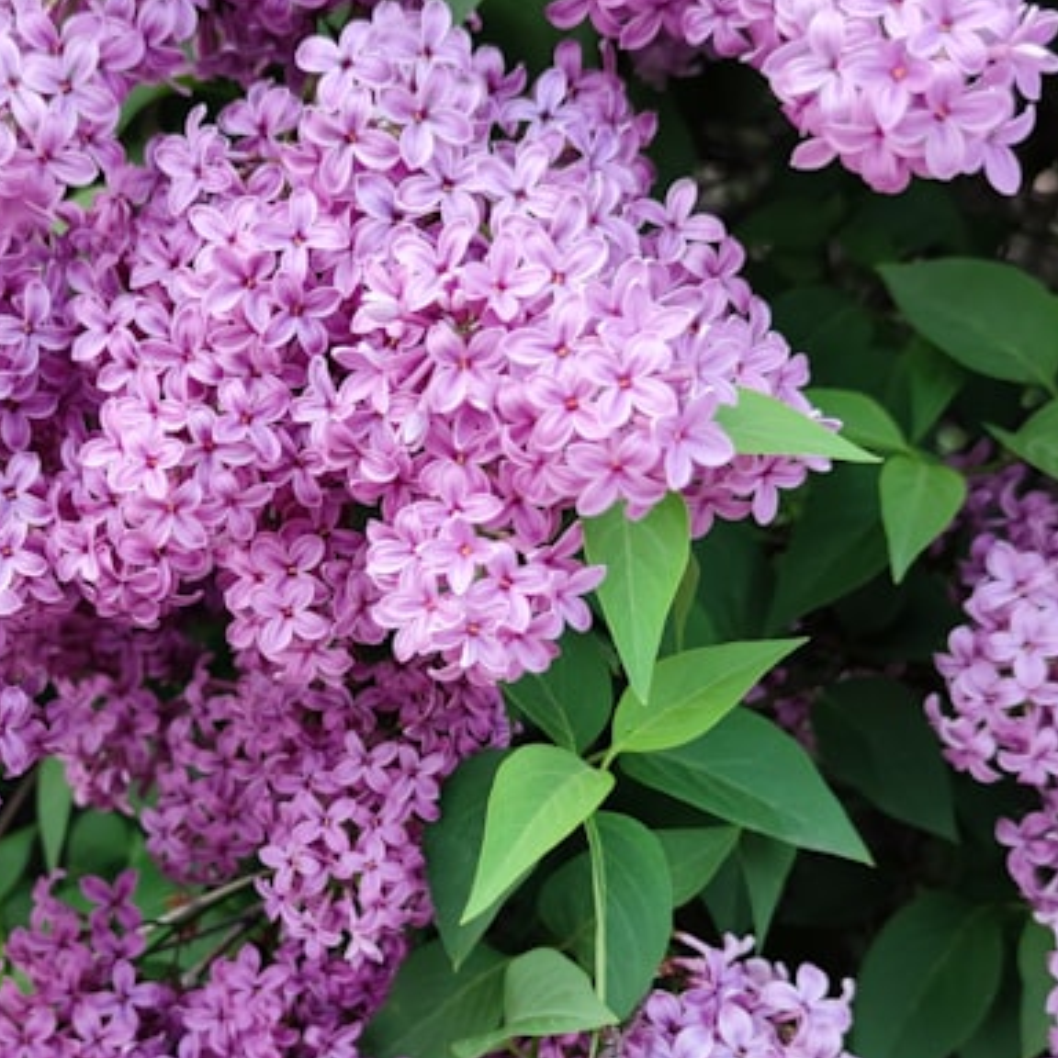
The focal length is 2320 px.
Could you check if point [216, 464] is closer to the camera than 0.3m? No.
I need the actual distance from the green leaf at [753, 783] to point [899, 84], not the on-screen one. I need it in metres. That's roughly 0.153m.
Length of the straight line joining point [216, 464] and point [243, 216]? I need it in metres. 0.053m
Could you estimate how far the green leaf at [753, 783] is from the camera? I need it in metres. It's roughly 0.516m from the lens.
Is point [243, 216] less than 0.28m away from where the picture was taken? No.
